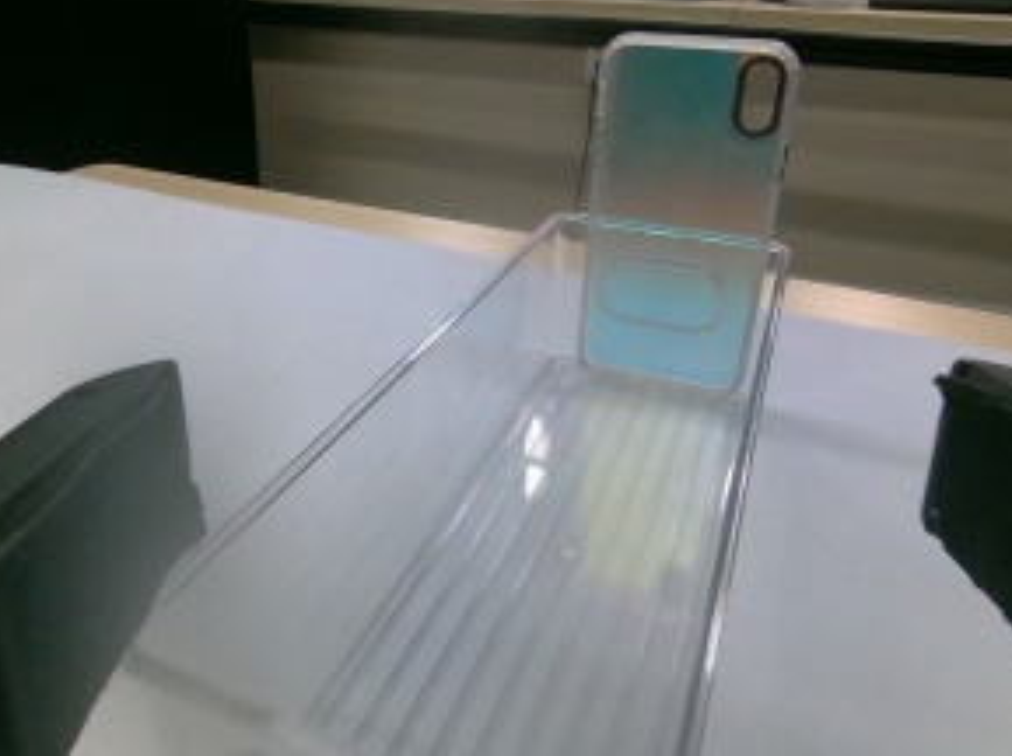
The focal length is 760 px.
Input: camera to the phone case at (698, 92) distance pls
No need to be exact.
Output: 29 centimeters
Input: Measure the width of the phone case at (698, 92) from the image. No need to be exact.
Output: 7 centimeters
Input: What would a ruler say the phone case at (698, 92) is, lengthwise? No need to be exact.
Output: 14 centimeters
